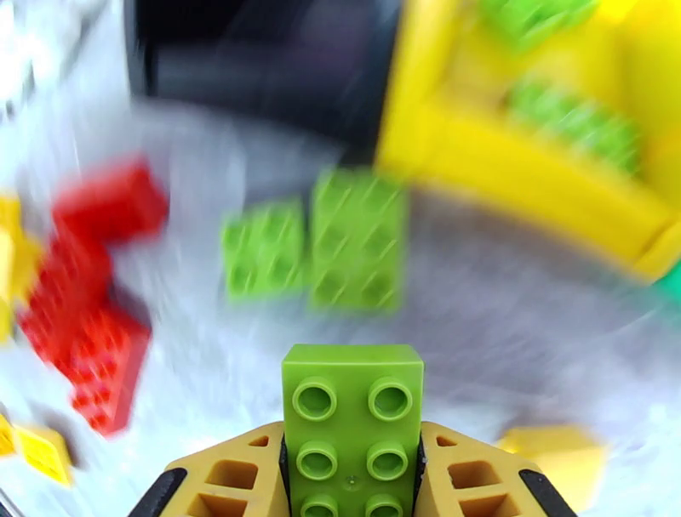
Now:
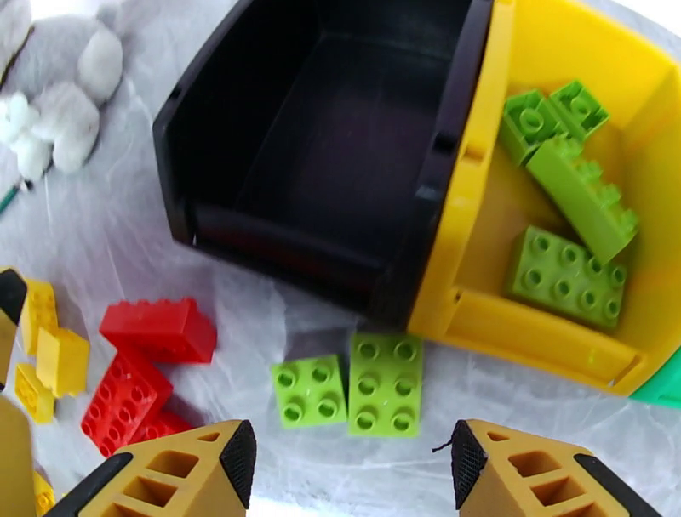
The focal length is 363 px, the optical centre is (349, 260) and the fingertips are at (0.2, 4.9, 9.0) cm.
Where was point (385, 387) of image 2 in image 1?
[352, 247]
